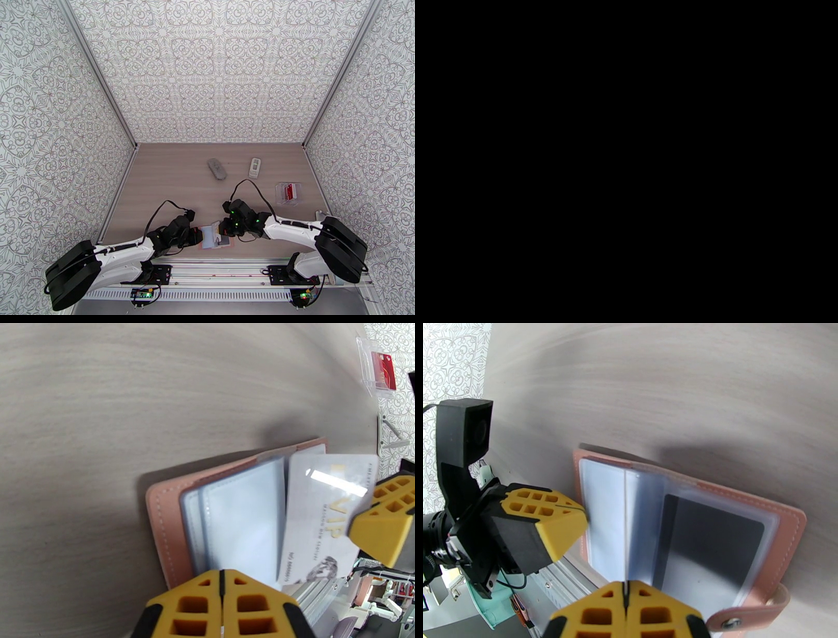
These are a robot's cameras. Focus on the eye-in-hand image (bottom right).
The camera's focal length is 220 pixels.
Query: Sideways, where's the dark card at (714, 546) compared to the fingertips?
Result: 4.0 centimetres right or so.
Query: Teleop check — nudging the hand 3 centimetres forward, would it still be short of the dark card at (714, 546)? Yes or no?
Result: no
